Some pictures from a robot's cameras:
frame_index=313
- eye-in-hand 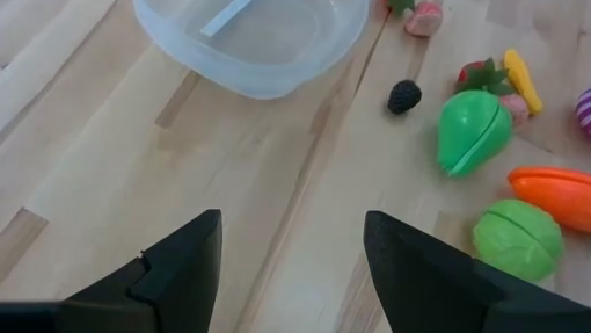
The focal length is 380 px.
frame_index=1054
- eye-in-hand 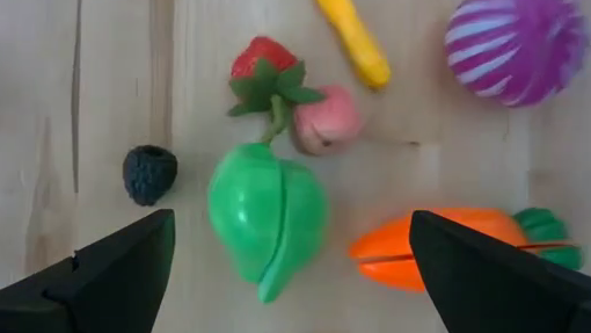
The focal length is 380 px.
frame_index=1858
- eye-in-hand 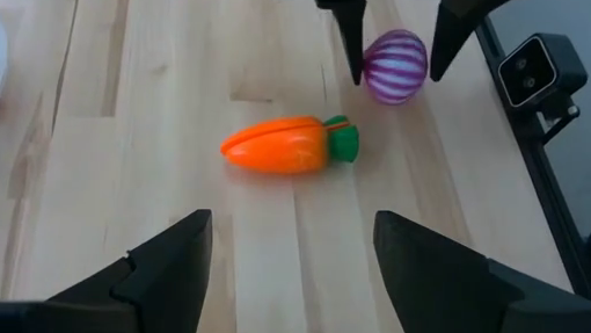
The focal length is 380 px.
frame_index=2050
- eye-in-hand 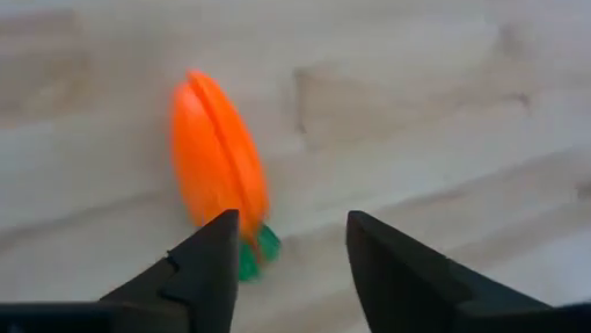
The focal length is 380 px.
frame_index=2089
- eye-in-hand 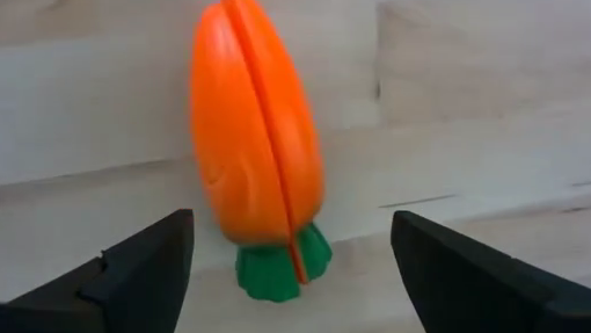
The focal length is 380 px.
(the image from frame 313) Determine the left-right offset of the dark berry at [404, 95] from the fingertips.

Right by 10.1cm.

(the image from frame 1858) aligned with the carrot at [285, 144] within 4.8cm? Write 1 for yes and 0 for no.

1

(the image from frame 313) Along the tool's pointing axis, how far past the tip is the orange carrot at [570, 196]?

13.1cm.

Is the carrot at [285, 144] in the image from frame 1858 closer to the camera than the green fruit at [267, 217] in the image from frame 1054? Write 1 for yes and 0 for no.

0

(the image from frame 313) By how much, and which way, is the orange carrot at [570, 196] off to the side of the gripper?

Right by 19.8cm.

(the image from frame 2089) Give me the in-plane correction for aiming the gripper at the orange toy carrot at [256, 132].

Left by 1.1cm, then up by 2.9cm.

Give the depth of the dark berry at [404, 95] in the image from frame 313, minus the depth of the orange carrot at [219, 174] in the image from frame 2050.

14.0cm.

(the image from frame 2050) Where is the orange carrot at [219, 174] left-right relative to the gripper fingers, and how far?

Left by 2.7cm.

